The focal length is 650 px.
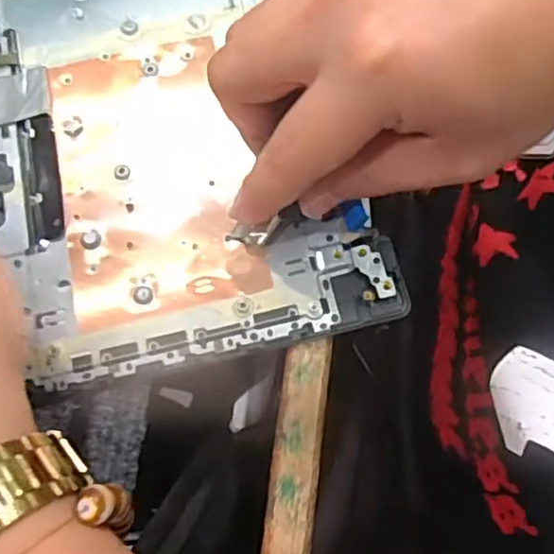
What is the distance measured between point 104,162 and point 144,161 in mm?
18

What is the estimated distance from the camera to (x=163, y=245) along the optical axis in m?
0.272

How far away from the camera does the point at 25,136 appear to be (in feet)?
0.951

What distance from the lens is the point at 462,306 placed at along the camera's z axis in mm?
358

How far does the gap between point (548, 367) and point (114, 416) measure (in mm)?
170

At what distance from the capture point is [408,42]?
18.3 centimetres

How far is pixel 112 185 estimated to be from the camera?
0.925 ft

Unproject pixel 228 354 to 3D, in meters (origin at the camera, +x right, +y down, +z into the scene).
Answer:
(-0.019, 0.030, 0.259)

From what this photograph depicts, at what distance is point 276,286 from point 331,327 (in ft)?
0.091

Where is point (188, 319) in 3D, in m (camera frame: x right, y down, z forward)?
(-0.036, 0.016, 0.263)

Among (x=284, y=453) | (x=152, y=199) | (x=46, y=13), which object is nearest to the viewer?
(x=284, y=453)

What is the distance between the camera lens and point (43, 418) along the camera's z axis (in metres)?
0.257

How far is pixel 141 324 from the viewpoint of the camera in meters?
0.262

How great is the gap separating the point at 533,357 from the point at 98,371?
17.3cm

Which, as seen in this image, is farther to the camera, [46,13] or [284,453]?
[46,13]

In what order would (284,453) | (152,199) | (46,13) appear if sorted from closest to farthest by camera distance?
(284,453) → (152,199) → (46,13)

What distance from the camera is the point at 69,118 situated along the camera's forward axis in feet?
0.956

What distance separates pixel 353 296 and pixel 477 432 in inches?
4.79

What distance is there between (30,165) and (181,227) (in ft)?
0.246

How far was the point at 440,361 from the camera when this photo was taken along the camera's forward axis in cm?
36.9

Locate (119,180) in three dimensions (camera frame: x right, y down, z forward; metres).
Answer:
(-0.069, -0.043, 0.281)
